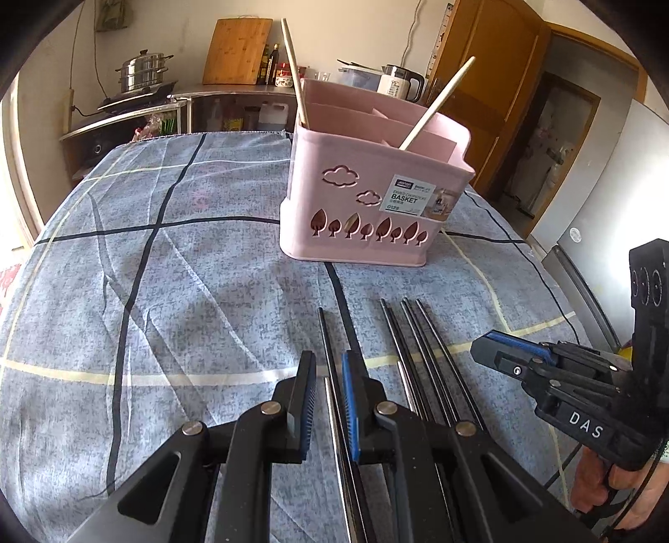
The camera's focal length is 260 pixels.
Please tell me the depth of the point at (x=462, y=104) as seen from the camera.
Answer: 40.5 in from the camera.
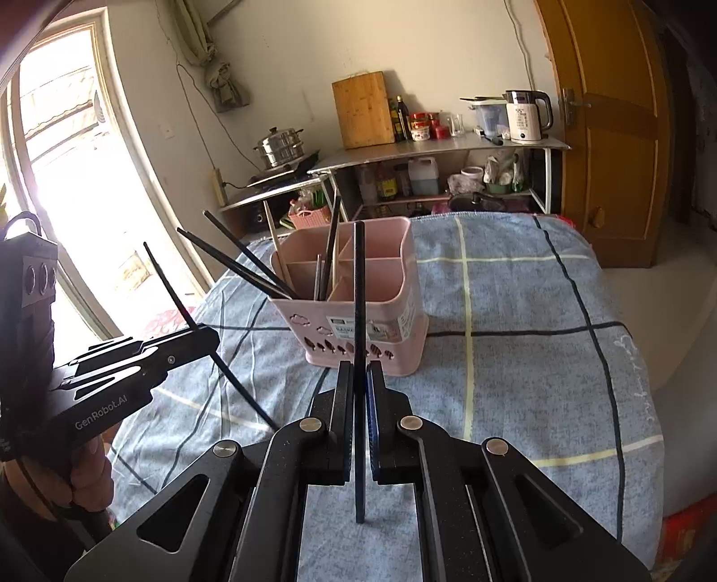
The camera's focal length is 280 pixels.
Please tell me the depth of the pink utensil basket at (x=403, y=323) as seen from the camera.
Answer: 10.0 in from the camera.
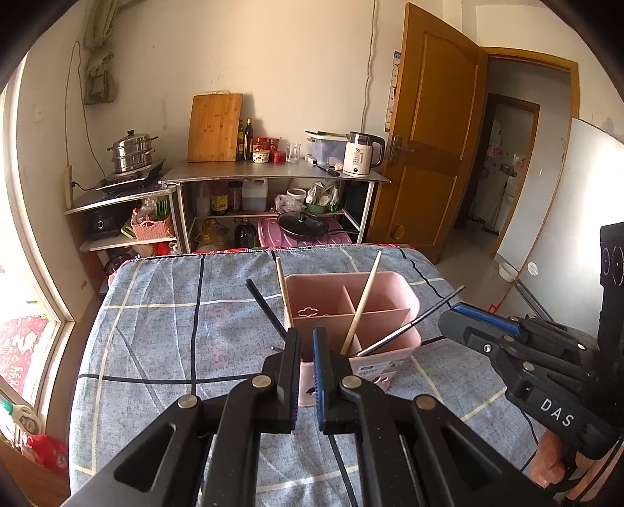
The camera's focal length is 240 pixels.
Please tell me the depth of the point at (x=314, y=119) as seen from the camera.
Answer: 52.2 in from the camera.
